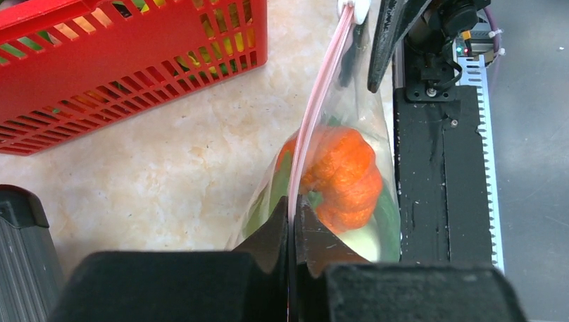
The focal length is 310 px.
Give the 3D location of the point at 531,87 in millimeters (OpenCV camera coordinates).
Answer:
(350, -105, 416)

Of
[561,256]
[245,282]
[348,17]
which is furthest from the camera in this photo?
[561,256]

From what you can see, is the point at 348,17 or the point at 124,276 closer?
the point at 124,276

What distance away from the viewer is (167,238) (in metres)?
0.413

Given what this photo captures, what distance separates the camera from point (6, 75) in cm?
27.9

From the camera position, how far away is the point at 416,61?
43.1 cm

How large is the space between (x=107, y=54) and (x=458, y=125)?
0.432 m

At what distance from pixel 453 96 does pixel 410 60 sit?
0.078 m

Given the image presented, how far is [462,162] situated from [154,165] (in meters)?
0.426

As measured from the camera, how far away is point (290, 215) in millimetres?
115

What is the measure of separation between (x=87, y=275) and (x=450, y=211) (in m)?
0.430

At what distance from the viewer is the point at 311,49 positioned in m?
0.461

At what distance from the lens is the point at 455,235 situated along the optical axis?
380 mm

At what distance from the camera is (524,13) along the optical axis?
0.442 meters

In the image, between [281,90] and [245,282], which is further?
[281,90]

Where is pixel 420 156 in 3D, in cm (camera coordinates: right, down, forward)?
(18.7, -0.7, 40.9)

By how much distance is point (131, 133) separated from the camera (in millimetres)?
451

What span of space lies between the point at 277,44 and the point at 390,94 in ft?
0.613

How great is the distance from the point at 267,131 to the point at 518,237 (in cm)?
35.7

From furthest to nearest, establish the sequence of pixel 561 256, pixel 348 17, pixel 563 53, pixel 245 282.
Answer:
pixel 563 53, pixel 561 256, pixel 348 17, pixel 245 282

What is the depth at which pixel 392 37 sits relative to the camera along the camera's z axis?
0.133 meters

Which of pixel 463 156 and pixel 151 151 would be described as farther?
pixel 151 151

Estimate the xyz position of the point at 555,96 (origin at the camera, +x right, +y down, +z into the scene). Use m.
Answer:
(0.379, -0.090, 0.409)
